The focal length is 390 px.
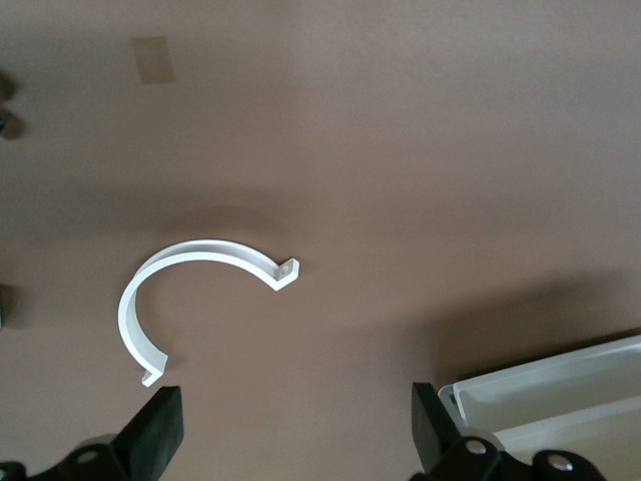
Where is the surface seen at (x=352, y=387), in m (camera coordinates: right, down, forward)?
(0.032, 0.163, 0.443)

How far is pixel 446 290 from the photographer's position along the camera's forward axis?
0.391 meters

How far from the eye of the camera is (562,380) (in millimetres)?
448

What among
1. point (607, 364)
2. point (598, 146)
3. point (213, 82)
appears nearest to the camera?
point (213, 82)

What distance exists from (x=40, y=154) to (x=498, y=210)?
38.0 cm

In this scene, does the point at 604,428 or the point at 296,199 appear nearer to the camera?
the point at 296,199

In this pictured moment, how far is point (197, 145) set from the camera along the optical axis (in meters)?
0.298

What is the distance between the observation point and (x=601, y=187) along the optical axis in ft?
1.160

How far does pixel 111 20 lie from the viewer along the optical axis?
10.00 inches

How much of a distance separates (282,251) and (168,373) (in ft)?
0.616

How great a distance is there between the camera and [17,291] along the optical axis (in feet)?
1.118

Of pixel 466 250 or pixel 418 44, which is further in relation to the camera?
pixel 466 250

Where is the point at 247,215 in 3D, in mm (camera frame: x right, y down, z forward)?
(-64, -25, 330)

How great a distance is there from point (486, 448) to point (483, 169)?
277 millimetres

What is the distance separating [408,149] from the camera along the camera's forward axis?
31.7 cm

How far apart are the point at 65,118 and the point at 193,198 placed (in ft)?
0.343

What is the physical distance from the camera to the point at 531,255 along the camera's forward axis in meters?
0.381

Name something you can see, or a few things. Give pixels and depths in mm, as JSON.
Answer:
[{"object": "white curved clip", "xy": [146, 273], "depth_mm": 328}]
